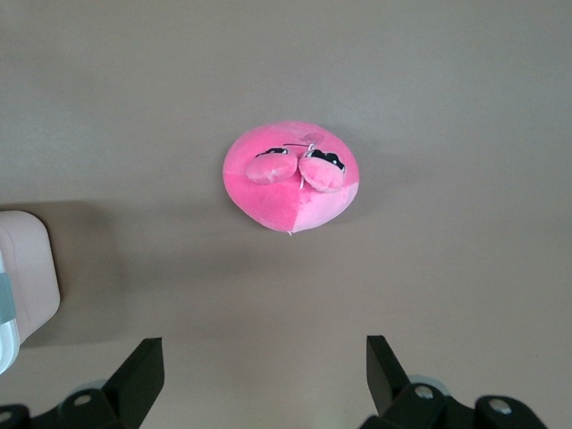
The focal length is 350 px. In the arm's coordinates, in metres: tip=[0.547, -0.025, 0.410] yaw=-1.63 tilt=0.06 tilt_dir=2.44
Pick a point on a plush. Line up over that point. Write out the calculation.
Plush: pixel (290, 174)
Going straight down, the gripper lands at: (285, 224)
Gap right in the picture ≈ 0.009 m
Gap up in the picture ≈ 0.068 m
Picture right, in the arm's axes = (cos(yaw), sin(yaw)) = (cos(-1.63), sin(-1.63)) = (-0.059, -0.998)
Picture up, in the arm's axes = (-sin(yaw), cos(yaw)) = (0.998, -0.059)
Move = gap right * picture right + gap up * picture up = 0.009 * (-0.059, -0.998) + 0.068 * (0.998, -0.059) = (0.067, -0.013) m
Target = tip + move = (0.547, -0.025) + (0.067, -0.013) = (0.614, -0.038) m
Length of the move = sqrt(0.067^2 + (-0.013)^2) = 0.068 m
Lined up before moving (within 0.02 m)? 0.068 >= 0.02, so no
